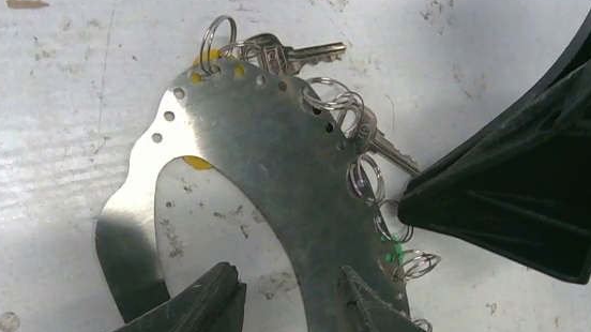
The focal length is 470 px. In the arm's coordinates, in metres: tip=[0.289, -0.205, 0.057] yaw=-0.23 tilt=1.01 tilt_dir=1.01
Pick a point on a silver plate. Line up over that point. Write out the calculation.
Silver plate: pixel (236, 119)
Spot straight below the gripper: (237, 266)
Offset right in the picture ≈ -0.003 m
Offset up in the picture ≈ 0.060 m
Picture right, in the arm's axes = (cos(yaw), sin(yaw)) = (cos(-0.23), sin(-0.23)) = (0.974, -0.228)
Picture up, in the arm's axes = (-sin(yaw), cos(yaw)) = (0.228, 0.974)
Move = offset right × picture right + offset up × picture up = -0.003 × (0.974, -0.228) + 0.060 × (0.228, 0.974) = (0.011, 0.059) m
New position = tip + move = (0.289, -0.205) + (0.011, 0.059) = (0.300, -0.146) m
Distance to move = √(0.011² + 0.059²) = 0.060 m
Lined up to begin with (within 0.02 m)? 0.060 ≥ 0.02, so no
